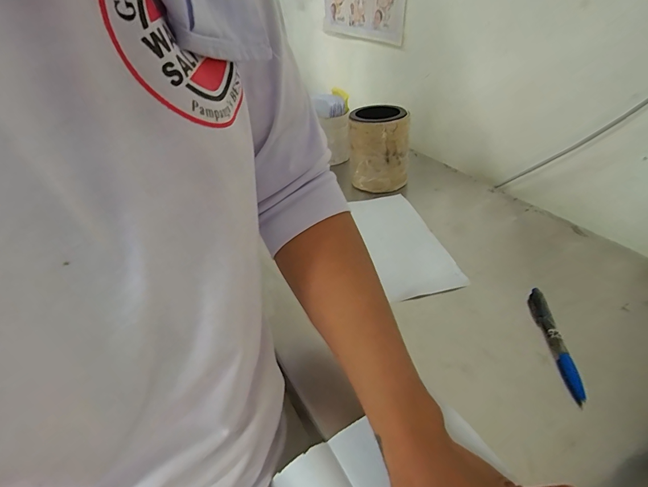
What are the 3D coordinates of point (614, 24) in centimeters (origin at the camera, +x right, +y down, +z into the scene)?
(30.6, -23.0, 36.6)

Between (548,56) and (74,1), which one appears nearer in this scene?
(74,1)

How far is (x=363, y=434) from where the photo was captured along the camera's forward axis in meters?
0.288

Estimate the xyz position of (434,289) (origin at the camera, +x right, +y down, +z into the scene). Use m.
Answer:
(0.134, 0.056, 0.420)

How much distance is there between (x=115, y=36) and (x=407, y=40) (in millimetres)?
721

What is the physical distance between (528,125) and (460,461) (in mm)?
687

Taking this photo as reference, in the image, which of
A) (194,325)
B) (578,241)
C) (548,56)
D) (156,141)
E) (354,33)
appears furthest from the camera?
(354,33)

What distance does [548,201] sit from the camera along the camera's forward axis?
1.816 ft

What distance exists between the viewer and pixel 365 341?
0.261 metres

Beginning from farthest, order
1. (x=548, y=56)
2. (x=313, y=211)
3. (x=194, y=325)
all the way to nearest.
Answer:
(x=548, y=56) > (x=313, y=211) > (x=194, y=325)

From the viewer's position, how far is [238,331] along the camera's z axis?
201mm

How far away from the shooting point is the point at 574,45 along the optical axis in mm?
485

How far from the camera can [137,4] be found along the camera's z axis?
12.8cm

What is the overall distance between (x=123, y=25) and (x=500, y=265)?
456mm

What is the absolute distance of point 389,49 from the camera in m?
0.788

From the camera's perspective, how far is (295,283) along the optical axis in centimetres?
29.2

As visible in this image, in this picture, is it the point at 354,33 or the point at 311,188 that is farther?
the point at 354,33

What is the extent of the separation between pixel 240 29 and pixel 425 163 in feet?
1.833

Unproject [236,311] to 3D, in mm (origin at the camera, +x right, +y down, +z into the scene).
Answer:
(-49, 38, 196)

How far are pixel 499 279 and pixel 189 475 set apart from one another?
0.387 meters

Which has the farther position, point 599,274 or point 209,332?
point 599,274

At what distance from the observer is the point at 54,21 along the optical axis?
4.41 inches

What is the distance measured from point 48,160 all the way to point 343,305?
201 mm
